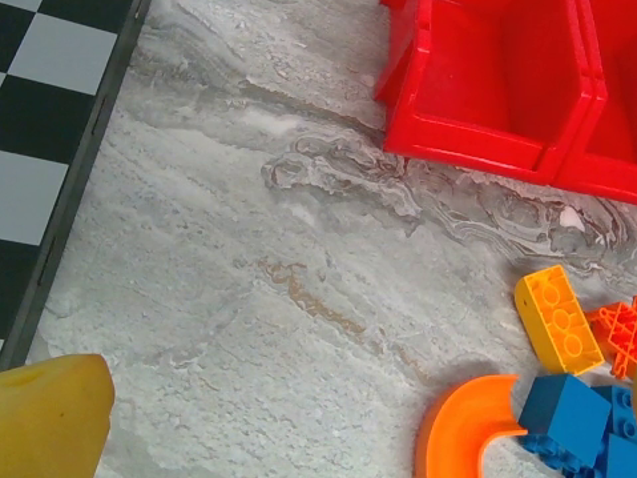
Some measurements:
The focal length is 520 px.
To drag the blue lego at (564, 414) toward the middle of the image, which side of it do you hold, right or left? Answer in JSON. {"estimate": "left"}
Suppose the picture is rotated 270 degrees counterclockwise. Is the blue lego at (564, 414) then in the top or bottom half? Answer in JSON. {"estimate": "bottom"}
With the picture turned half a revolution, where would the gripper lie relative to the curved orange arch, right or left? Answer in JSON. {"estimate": "right"}
